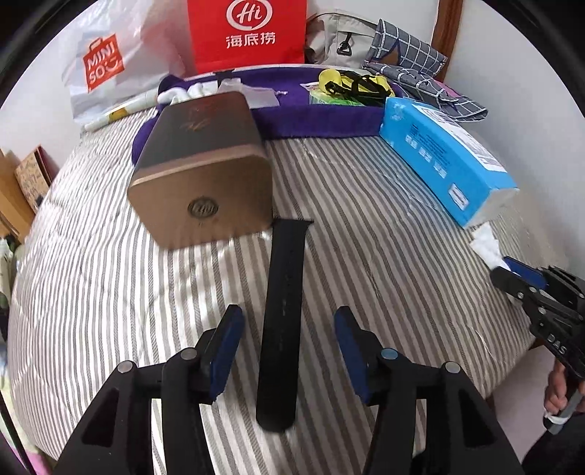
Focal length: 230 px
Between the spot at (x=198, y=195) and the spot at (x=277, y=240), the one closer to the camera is the spot at (x=198, y=195).
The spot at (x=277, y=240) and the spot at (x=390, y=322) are 90 mm apart.
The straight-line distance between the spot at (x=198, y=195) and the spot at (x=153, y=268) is 67 mm.
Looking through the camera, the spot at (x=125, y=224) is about 156 mm away.
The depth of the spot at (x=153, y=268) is 135 mm.
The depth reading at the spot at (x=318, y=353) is 115 mm.
